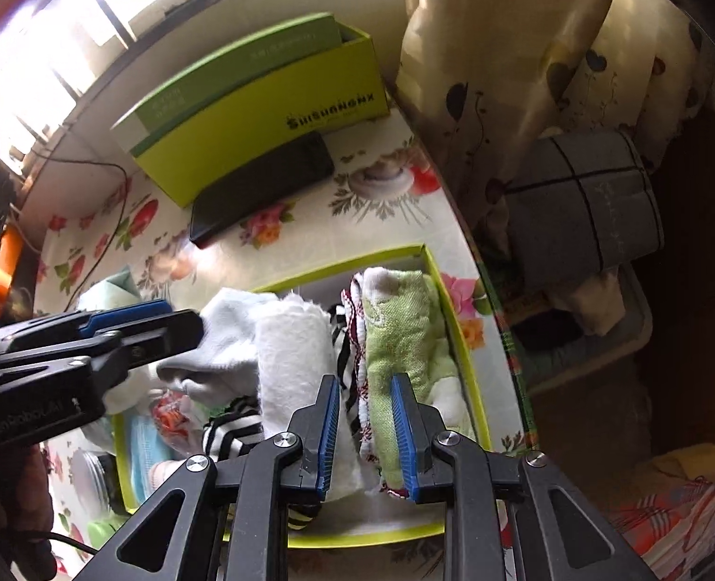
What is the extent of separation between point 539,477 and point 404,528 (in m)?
0.104

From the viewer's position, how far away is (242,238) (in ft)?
0.822

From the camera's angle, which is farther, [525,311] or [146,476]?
[525,311]

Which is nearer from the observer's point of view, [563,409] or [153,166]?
[153,166]

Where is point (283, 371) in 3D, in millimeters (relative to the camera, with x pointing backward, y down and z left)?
(-129, 37, 35)

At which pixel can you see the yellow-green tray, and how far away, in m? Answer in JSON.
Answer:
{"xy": [463, 346], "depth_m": 0.133}

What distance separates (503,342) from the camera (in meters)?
0.153

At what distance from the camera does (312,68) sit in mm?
214

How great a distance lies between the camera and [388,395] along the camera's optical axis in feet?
0.391

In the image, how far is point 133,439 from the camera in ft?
0.528

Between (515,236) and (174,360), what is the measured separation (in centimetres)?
42.7

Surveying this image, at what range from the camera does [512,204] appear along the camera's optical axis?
36.8 centimetres

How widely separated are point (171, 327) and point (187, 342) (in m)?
0.011

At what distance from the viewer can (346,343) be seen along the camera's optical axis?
0.141 meters

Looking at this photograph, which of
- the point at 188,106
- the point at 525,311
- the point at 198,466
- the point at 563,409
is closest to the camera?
the point at 198,466

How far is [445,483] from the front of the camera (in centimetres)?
6.2

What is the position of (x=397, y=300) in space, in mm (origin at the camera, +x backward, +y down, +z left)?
(-130, 5, -18)

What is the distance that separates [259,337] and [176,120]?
0.803ft
